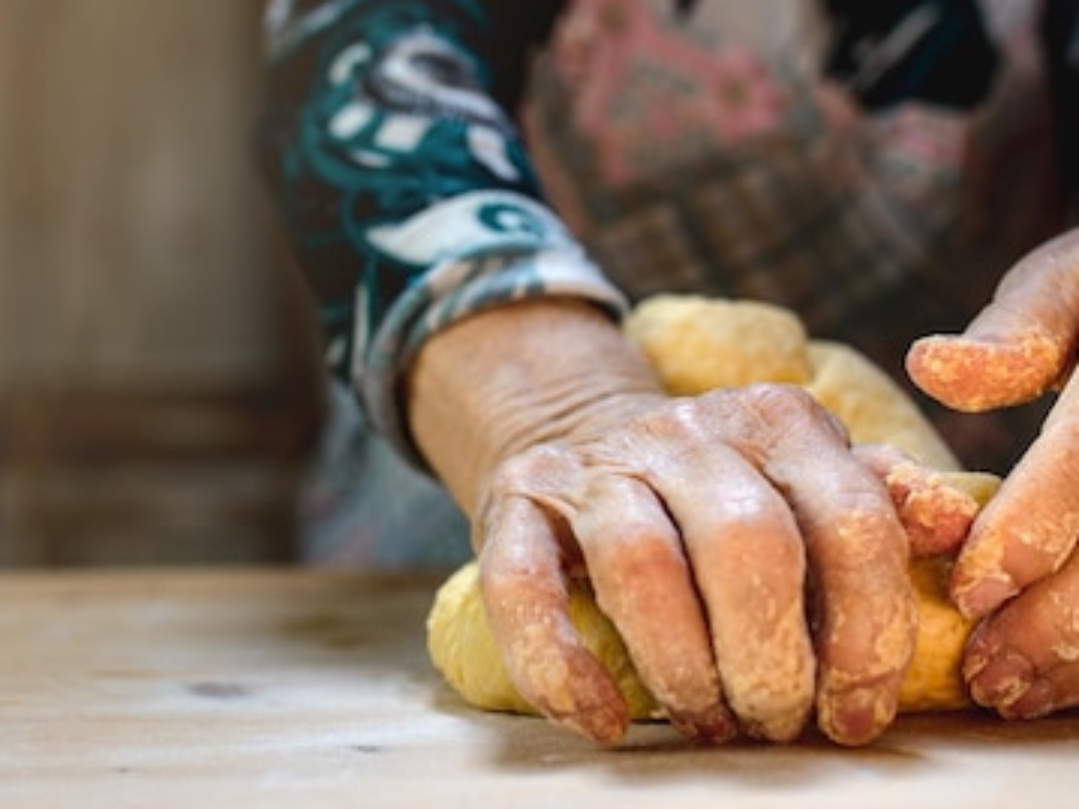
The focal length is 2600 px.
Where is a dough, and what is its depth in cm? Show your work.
Location: (740, 362)
Endpoints: (428, 645), (921, 416)
Size in pixels = sqrt((921 - 428)**2 + (645 - 416)**2) = 544 px
Physical size ~ 16.0 cm
Distance = focal length * physical size / size in pixels = 2600 * 16.0 / 544 = 76.5 cm
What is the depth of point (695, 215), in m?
0.996
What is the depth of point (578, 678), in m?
0.631
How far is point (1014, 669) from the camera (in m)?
0.666
